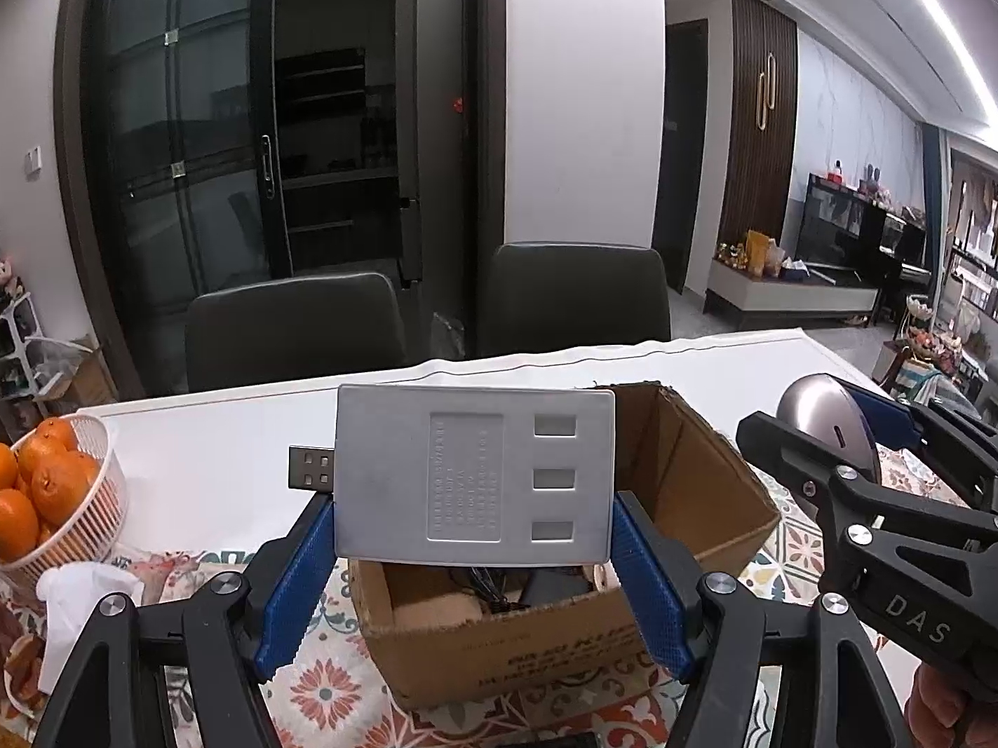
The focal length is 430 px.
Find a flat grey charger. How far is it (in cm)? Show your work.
Location: (474, 474)
Edge pixels: (331, 472), (614, 481)
Apparent size = sqrt((614 - 331)^2 + (481 - 472)^2) = 283 px
Real size ≈ 7.5 cm
Depth = focal length * real size / apparent size = 430 * 7.5 / 283 = 11.4 cm
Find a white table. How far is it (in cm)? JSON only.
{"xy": [211, 442], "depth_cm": 46.5}
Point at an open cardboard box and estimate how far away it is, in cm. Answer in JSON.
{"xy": [688, 470], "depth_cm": 28.0}
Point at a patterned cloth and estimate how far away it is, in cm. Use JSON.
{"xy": [330, 688], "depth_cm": 24.3}
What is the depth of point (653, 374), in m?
0.591
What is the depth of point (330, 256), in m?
2.801
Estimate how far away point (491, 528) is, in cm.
10.7
